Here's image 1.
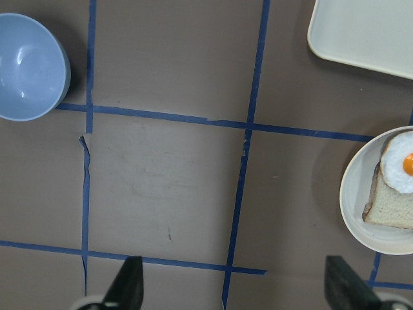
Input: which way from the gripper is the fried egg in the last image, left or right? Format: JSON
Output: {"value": "right"}
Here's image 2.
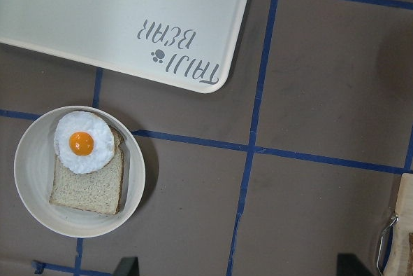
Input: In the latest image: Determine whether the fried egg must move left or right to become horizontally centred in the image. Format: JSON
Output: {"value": "right"}
